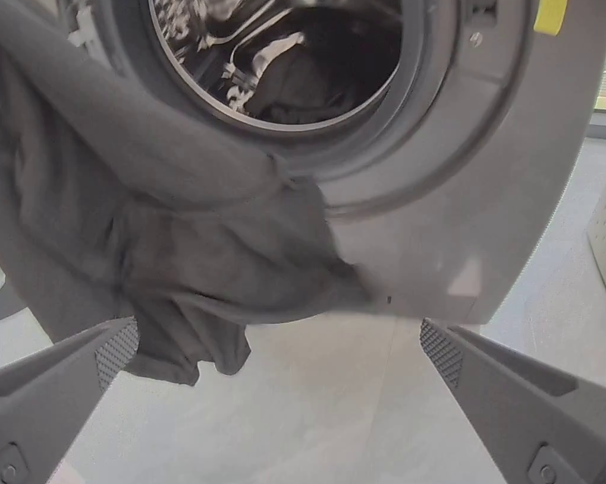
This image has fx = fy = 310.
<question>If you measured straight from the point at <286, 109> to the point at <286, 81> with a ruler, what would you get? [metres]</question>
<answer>Around 0.041 metres, point to point.</answer>
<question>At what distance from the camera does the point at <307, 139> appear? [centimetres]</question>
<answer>35.1 centimetres.</answer>
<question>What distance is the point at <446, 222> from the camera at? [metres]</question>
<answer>I'd say 0.311 metres.</answer>
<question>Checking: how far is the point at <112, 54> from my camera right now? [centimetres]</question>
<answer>Depth: 26.1 centimetres.</answer>
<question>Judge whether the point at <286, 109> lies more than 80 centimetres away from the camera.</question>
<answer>no</answer>
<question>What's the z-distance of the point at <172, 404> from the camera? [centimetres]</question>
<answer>Maybe 48.7 centimetres.</answer>
